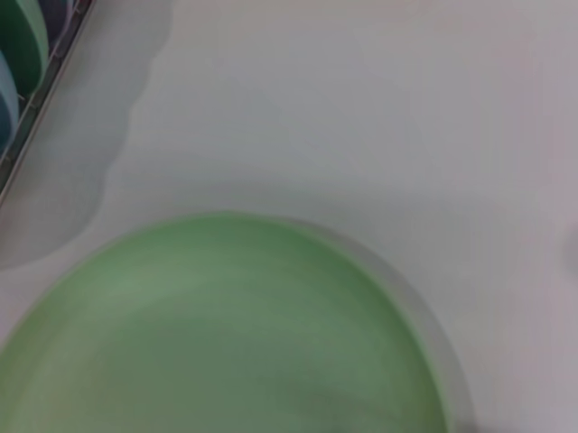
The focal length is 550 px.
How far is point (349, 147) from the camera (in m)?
0.284
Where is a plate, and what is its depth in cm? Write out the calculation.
Location: (226, 343)
Endpoints: (21, 322), (436, 322)
Span in the image = 436 - 21 = 415 px
Real span ~ 19.2 cm
Depth = focal length * real span / span in the image = 550 * 19.2 / 415 = 25.4 cm
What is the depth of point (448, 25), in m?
0.301
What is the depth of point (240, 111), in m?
0.306
